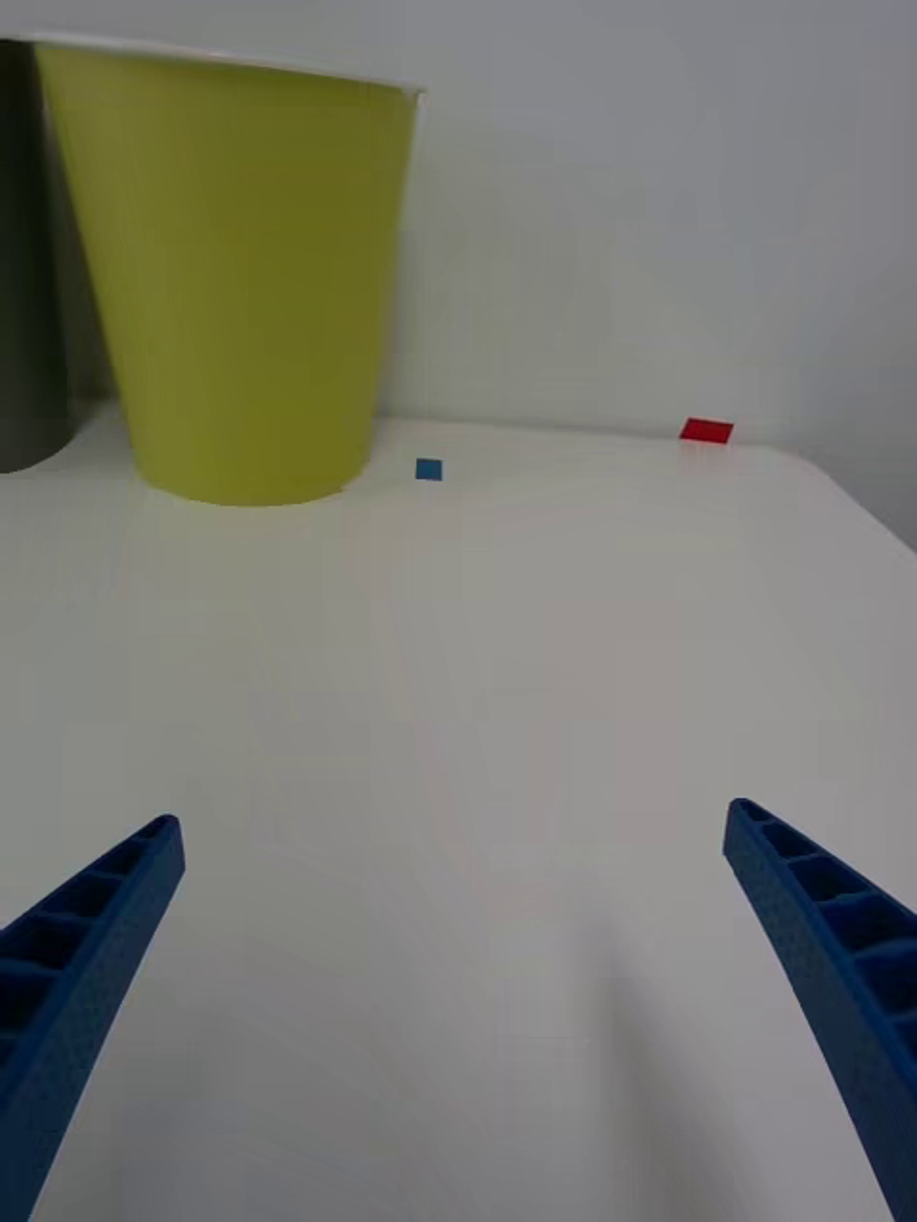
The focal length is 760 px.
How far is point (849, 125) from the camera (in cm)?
51.7
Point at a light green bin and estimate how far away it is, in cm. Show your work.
Pixel: (239, 287)
Edge pixels: (172, 492), (227, 66)
Apparent span = √((227 - 172)² + (492 - 66)²) = 430 px
Actual span ≈ 22.9 cm
Depth = focal length × actual span / apparent span = 760 × 22.9 / 430 = 40.5 cm
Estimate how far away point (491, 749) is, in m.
0.305
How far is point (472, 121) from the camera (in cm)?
51.0
